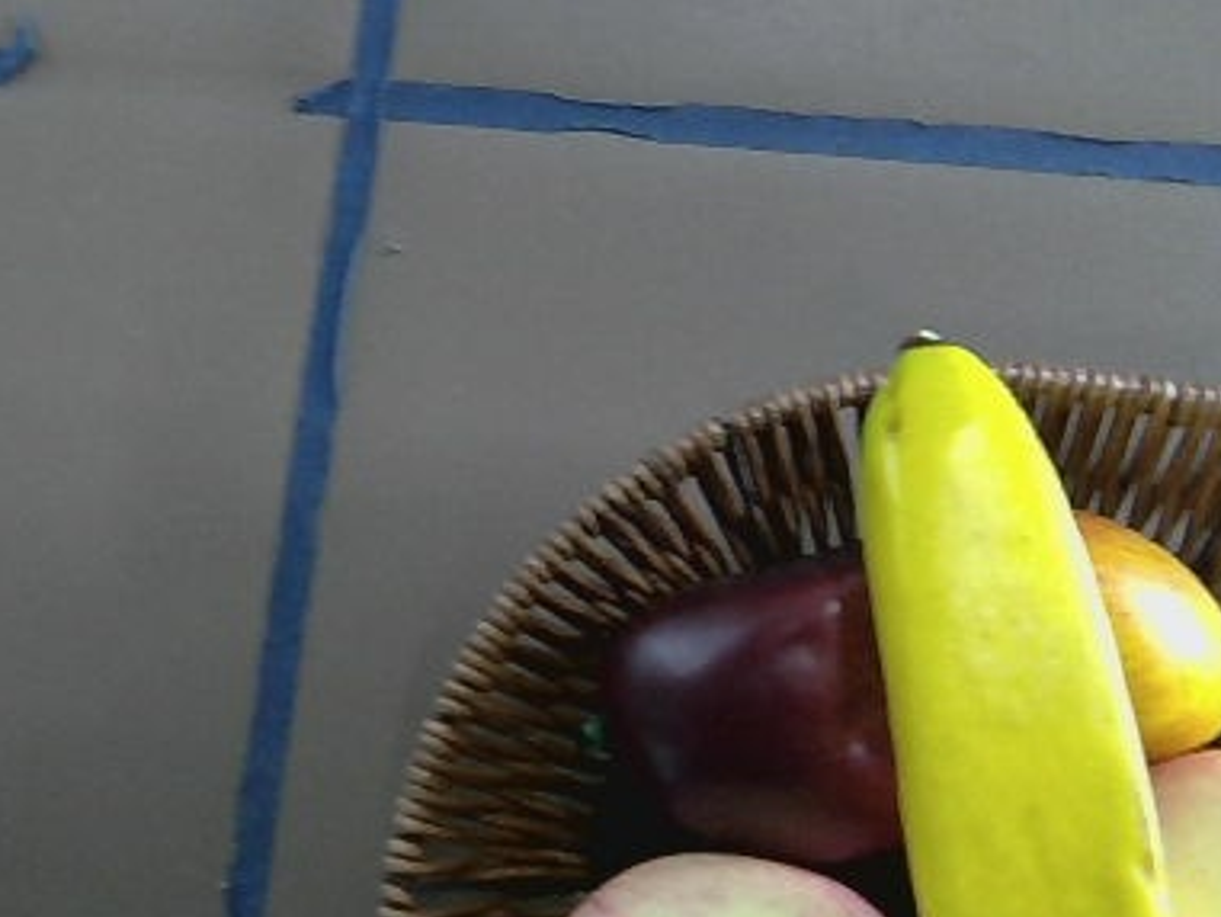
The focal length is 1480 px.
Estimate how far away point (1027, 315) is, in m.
0.343
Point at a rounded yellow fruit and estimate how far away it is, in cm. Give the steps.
Position in the image: (1177, 649)
Edges: (1143, 532), (1204, 745)
Size in pixels = √((1204 - 1143)² + (745 - 532)²) = 222 px
True size ≈ 4.2 cm
Distance = focal length · true size / size in pixels = 1480 · 4.2 / 222 = 28.0 cm
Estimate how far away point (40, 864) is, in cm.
34.9
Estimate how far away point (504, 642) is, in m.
0.300
